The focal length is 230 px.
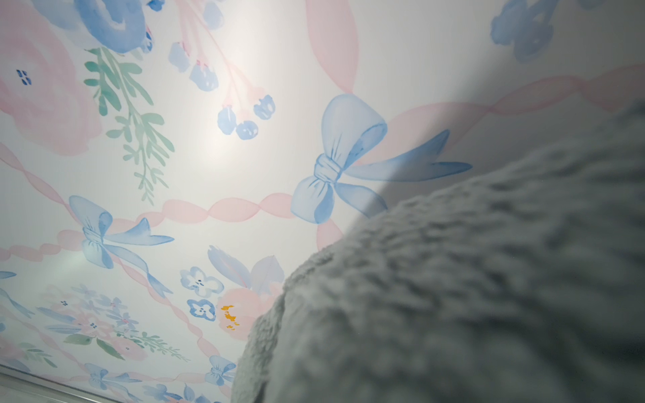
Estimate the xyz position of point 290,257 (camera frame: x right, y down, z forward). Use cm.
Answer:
(-2.6, 7.5, 32.5)

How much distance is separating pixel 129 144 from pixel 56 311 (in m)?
0.51

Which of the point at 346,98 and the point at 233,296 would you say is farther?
the point at 233,296

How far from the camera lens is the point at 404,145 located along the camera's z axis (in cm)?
22.5

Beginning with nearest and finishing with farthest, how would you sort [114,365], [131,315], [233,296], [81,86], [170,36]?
[170,36] < [81,86] < [233,296] < [131,315] < [114,365]

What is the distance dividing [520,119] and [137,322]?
684mm

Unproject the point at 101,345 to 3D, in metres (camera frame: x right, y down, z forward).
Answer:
(-0.503, 0.328, 0.550)

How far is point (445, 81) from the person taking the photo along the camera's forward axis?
19.3 centimetres

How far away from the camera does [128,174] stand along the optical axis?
0.940 ft

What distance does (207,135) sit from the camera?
0.24 metres

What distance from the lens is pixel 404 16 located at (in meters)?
0.17

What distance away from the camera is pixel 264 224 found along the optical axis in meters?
0.30

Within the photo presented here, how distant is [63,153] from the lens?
283 millimetres

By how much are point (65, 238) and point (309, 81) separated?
0.46 m

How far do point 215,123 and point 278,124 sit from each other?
6.8cm

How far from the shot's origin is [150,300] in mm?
428

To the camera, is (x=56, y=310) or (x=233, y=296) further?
(x=56, y=310)

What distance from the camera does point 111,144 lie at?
0.876ft

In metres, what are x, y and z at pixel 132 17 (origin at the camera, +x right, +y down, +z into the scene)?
(-0.154, -0.151, 0.197)

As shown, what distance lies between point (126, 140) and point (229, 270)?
0.21 m

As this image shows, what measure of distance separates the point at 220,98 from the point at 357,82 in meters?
0.13

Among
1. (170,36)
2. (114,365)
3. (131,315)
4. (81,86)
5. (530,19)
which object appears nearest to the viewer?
(530,19)

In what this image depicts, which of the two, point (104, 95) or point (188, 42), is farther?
point (104, 95)
